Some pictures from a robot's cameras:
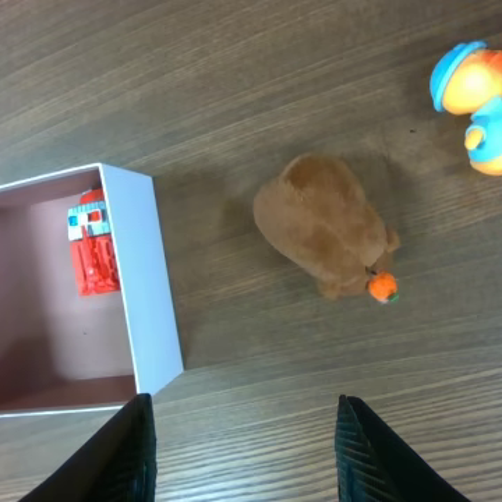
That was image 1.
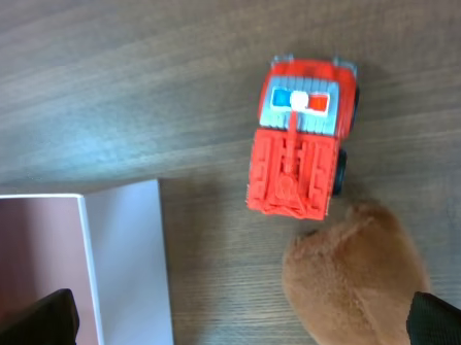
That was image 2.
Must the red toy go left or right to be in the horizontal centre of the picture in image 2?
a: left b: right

a

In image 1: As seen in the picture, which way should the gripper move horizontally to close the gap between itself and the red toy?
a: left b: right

a

